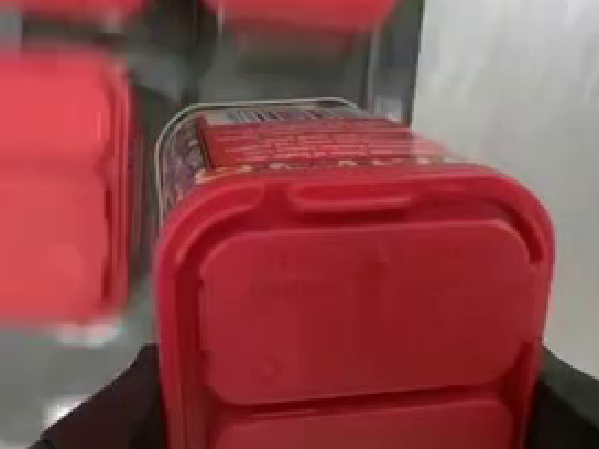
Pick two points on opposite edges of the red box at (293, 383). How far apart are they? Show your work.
Physical span ≈ 4.6 cm
Endpoints: (163, 388), (533, 375)
Span in pixels = √((533 - 163)² + (388 - 375)²) = 370 px
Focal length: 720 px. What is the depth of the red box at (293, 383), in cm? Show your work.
Depth = focal length · physical span / span in pixels = 720 · 4.6 / 370 = 9.0 cm
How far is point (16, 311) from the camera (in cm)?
16.2
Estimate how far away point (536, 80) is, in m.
0.24
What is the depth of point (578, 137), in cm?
24.8
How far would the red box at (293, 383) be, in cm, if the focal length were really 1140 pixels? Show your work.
Depth = focal length · physical span / span in pixels = 1140 · 4.6 / 370 = 14.2 cm
